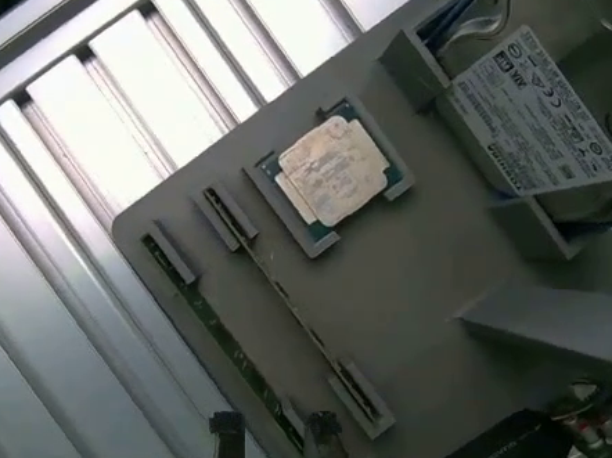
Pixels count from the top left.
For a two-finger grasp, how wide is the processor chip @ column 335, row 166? 4.9 cm
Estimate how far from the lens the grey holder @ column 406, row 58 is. 24.8 cm
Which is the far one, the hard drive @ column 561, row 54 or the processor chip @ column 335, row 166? the processor chip
